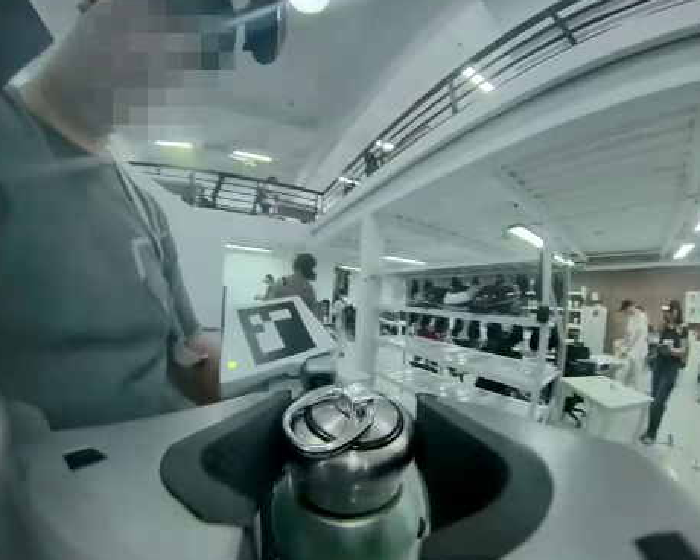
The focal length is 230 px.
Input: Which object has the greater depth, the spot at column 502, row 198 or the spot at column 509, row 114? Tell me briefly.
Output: Probably the spot at column 502, row 198.
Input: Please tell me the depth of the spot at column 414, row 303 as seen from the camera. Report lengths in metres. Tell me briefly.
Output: Estimated at 2.34 meters.
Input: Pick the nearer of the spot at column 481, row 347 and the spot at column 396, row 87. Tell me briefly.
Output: I'd say the spot at column 481, row 347.
